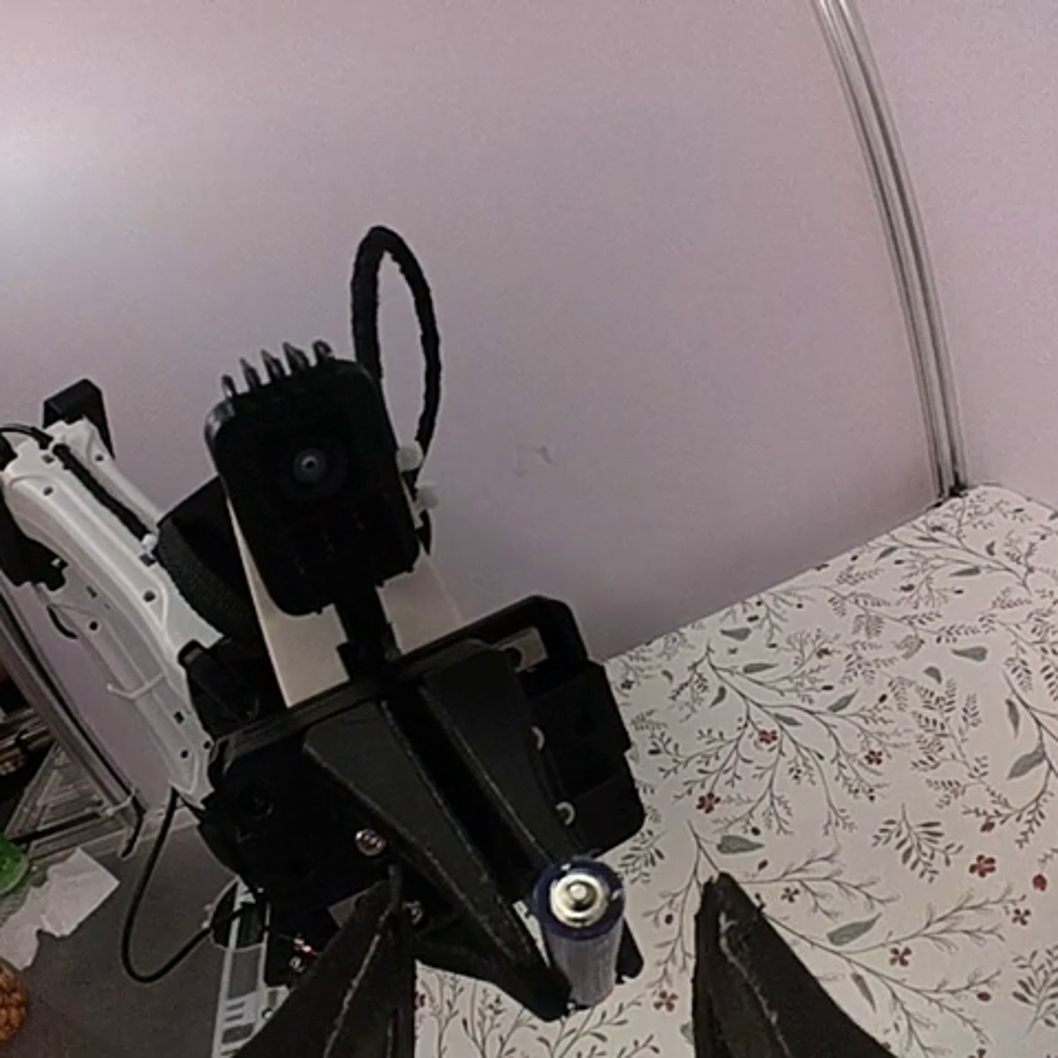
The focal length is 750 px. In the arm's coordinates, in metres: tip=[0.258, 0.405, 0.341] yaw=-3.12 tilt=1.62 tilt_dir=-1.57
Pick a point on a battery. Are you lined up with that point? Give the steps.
Battery: pixel (578, 898)
Where the gripper would land if it went straight down: (581, 958)
Error right in the picture ≈ 0.008 m
Error up in the picture ≈ -0.011 m (as if seen from straight overhead; perspective puts the point's pixel above the landing spot)
Picture right, in the arm's axes = (cos(yaw), sin(yaw)) = (cos(-3.12), sin(-3.12)) = (-1.000, -0.022)
Picture up, in the arm's axes = (-sin(yaw), cos(yaw)) = (0.022, -1.000)
Move = error right * picture right + error up * picture up = 0.008 * (-1.000, -0.022) + (-0.011) * (0.022, -1.000) = (-0.008, 0.011) m
Goal = tip + move = (0.258, 0.405) + (-0.008, 0.011) = (0.250, 0.416) m
Length of the move = sqrt((-0.008)^2 + 0.011^2) = 0.014 m
Lined up (within 0.02 m)? 0.014 < 0.02, so yes
